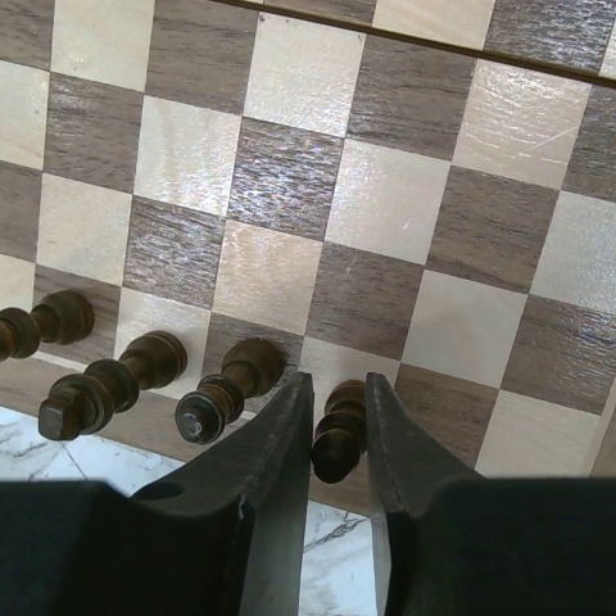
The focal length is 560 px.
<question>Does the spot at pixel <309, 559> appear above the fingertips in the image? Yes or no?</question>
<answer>No.</answer>
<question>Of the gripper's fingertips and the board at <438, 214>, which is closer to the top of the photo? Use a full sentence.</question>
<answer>The board at <438, 214> is nearer the top of the photo than the gripper's fingertips.</answer>
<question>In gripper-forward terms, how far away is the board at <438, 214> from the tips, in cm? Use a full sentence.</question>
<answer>Measured along the approach axis, the fingertips are short of the board at <438, 214> by 4.1 centimetres.</answer>
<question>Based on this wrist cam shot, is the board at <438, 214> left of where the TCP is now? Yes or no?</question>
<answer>no</answer>
